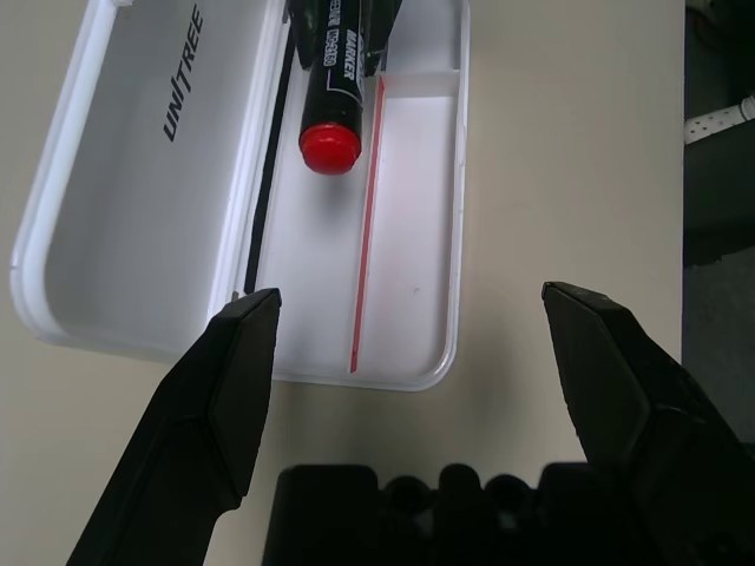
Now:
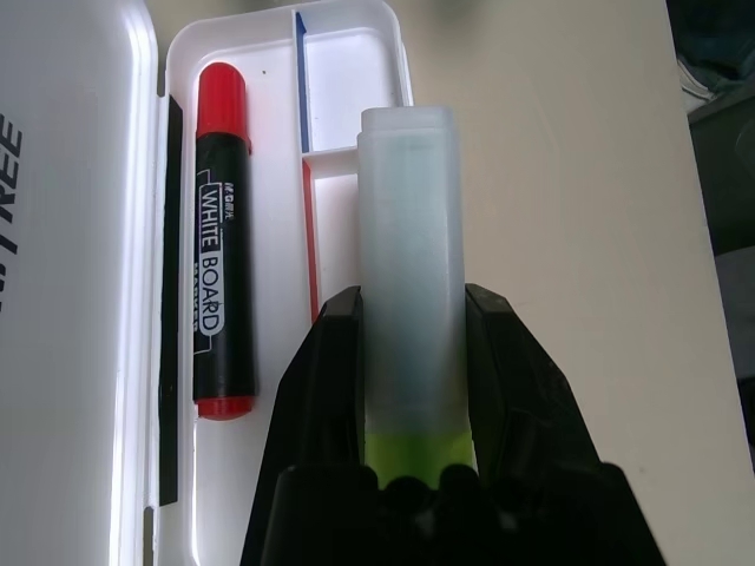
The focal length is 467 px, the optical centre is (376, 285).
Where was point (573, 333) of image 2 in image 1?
[568, 230]
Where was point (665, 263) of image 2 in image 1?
[651, 189]
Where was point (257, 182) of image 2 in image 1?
hidden
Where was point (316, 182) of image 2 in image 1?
[387, 100]
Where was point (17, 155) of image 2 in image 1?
[198, 32]
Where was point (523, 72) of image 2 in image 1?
[561, 38]
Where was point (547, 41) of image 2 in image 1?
[586, 16]
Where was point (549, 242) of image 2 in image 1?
[560, 163]
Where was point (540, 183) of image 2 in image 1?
[561, 120]
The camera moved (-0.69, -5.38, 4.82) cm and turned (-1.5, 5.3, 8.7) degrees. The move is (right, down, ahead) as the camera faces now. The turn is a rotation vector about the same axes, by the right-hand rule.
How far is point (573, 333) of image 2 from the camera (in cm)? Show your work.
In image 1: (568, 230)
Lens distortion: small
Corrected for the turn = (568, 230) rotated by (1.5, -5.3, -8.7) degrees = (509, 195)
Disparity in y = 195 - 333 = -138 px
Pixels from centre = 195 - 285 = -90 px
Depth = (focal length * move down - pixels from centre * move ahead) / disparity = (467 * (-5.38) - (-90) * 4.82) / (-138) = (-2512.46 - (-433.8)) / (-138) = -2078.66 / (-138) = 15.1 cm
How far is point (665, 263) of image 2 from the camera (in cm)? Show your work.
In image 1: (651, 189)
Lens distortion: small
Corrected for the turn = (651, 189) rotated by (1.5, -5.3, -8.7) degrees = (580, 145)
Disparity in y = 145 - 263 = -118 px
Pixels from centre = 145 - 285 = -140 px
Depth = (focal length * move down - pixels from centre * move ahead) / disparity = (467 * (-5.38) - (-140) * 4.82) / (-118) = (-2512.46 - (-674.8)) / (-118) = -1837.66 / (-118) = 15.6 cm
